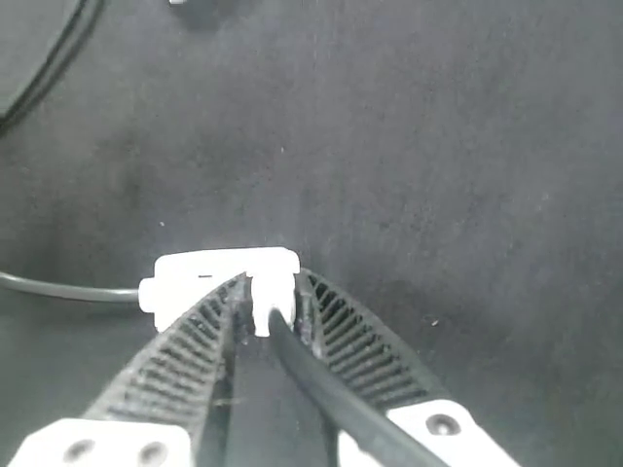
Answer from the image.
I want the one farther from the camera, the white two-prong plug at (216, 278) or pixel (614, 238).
Pixel (614, 238)
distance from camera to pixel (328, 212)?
18cm
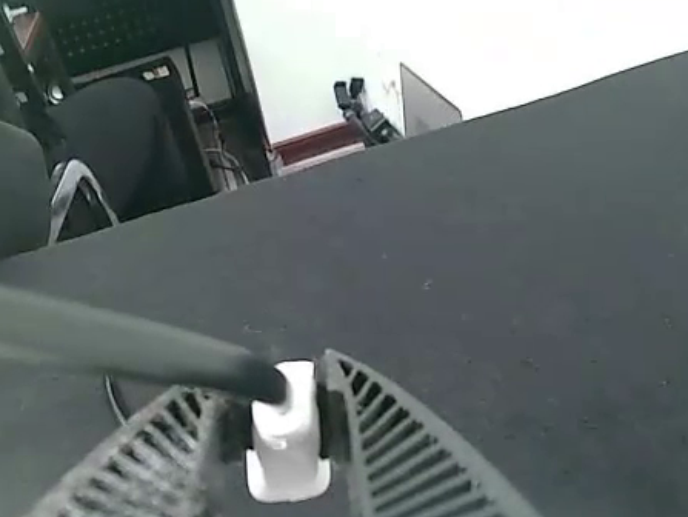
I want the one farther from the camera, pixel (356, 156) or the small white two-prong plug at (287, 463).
Pixel (356, 156)
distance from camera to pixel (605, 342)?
31cm
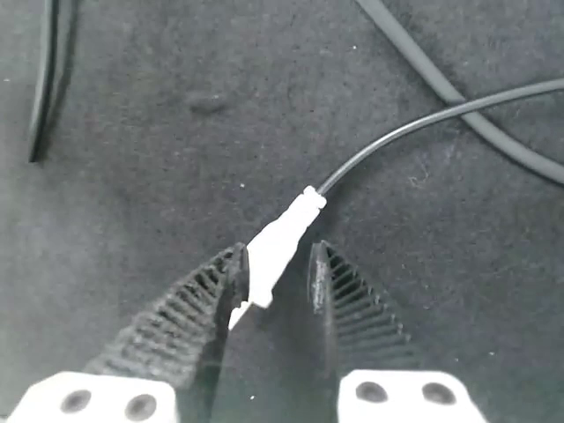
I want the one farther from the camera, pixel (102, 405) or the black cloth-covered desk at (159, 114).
The black cloth-covered desk at (159, 114)
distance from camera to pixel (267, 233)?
13cm
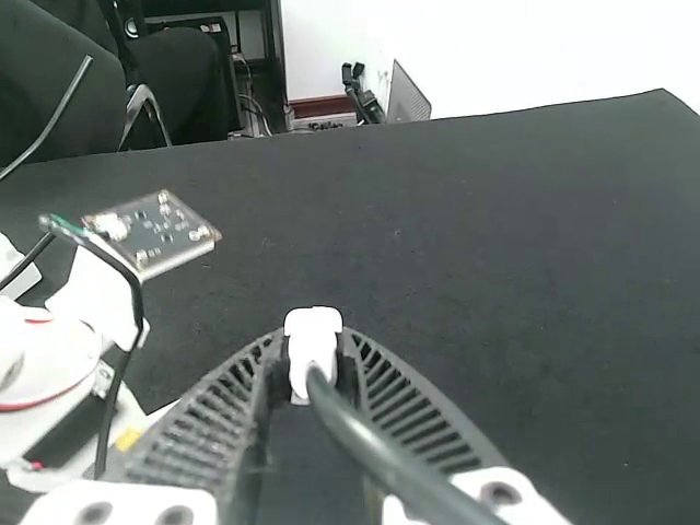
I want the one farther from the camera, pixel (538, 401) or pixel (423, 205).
Pixel (423, 205)
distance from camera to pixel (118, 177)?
42cm
